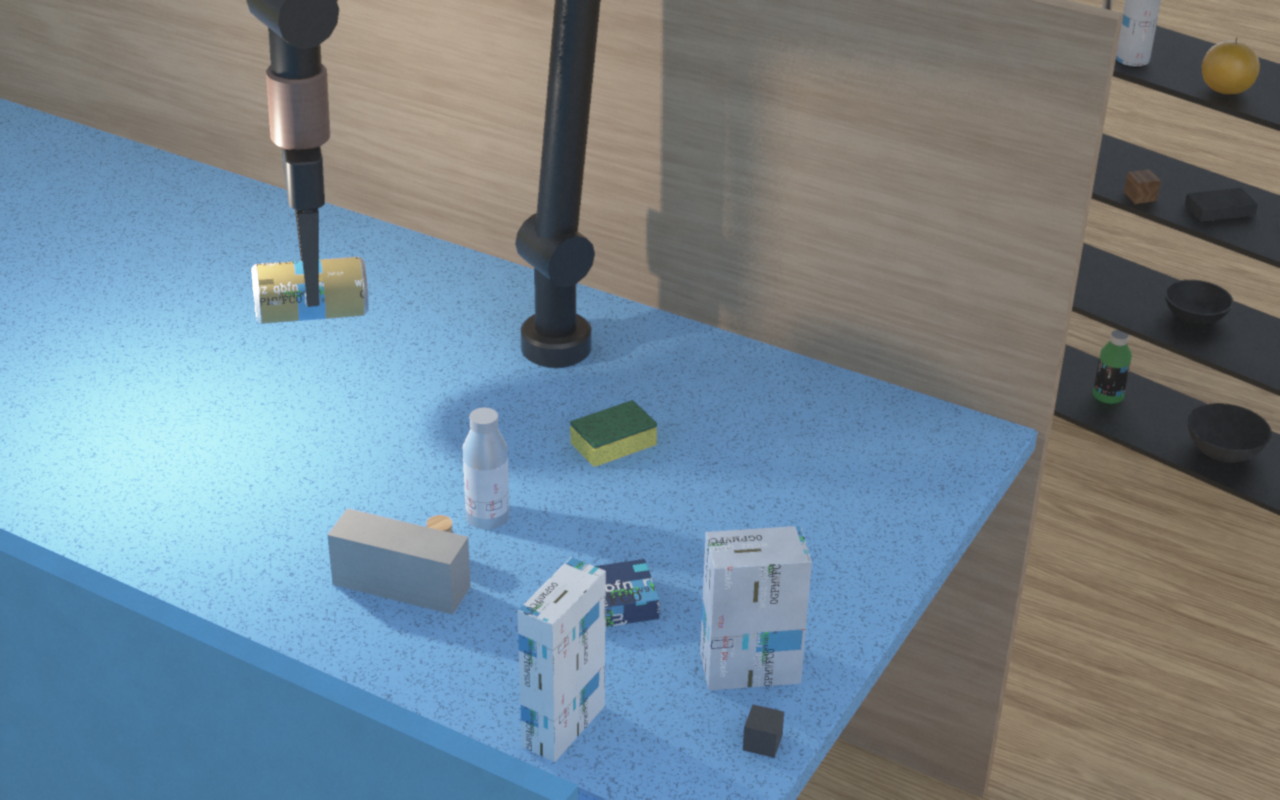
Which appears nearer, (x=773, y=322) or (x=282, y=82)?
(x=282, y=82)

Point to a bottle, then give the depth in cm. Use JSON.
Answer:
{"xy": [485, 472], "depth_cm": 201.5}

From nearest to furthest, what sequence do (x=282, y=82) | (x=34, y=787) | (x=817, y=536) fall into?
1. (x=34, y=787)
2. (x=282, y=82)
3. (x=817, y=536)

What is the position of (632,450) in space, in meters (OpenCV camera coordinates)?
(-0.009, 0.058, 2.172)

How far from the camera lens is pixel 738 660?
1.840 m

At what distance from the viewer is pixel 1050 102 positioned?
78.97 inches

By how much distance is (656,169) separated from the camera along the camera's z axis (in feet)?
7.616

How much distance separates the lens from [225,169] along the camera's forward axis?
2.722 metres

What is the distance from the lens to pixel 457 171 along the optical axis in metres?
2.493

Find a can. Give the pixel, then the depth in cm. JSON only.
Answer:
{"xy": [290, 291], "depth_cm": 204.5}

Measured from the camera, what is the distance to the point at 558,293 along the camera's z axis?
2.275 meters

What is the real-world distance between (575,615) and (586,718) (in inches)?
5.79

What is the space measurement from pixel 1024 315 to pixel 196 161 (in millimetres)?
1263

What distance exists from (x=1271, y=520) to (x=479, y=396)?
1496mm

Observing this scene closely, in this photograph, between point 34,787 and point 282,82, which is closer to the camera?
point 34,787

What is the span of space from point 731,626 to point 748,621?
0.056 feet

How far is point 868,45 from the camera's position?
2083 mm

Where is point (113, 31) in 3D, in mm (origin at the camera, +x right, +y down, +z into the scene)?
(-756, -529, 2696)

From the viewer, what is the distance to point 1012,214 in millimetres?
2098
